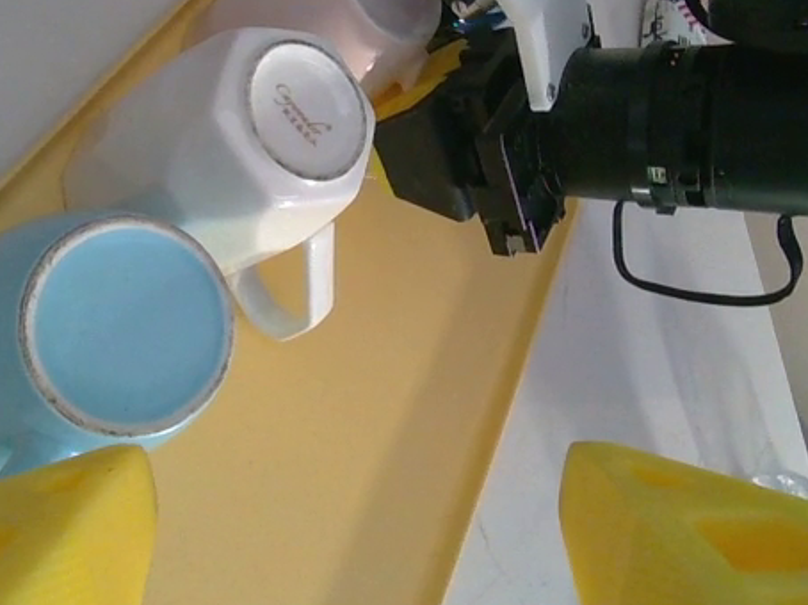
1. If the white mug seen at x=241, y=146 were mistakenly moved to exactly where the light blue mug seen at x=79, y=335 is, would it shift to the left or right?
left
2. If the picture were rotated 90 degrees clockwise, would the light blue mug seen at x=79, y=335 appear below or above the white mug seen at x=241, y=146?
above
